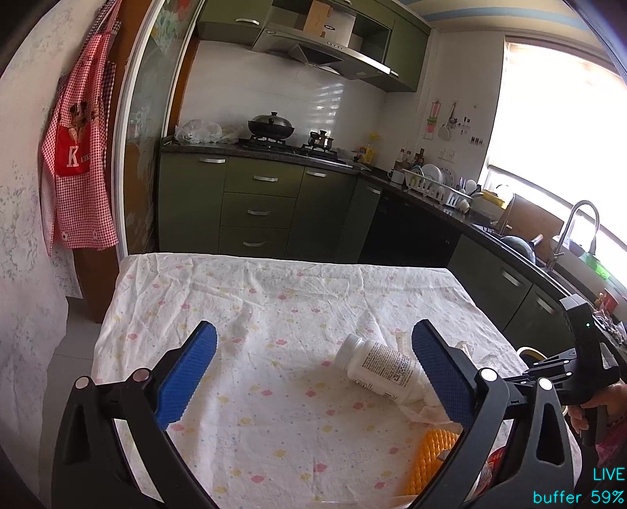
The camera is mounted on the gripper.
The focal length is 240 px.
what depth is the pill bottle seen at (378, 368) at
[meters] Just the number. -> 0.202
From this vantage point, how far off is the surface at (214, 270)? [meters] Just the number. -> 0.305
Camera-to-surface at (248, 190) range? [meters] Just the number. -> 1.368
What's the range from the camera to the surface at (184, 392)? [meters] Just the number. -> 0.070
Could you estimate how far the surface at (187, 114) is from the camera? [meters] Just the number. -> 1.375
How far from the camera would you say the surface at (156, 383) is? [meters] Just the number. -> 0.060
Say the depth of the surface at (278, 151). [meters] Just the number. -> 1.392
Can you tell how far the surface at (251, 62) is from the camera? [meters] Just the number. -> 1.334
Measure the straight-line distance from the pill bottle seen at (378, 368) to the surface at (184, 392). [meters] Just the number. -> 0.179
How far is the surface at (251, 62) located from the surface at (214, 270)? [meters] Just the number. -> 1.848
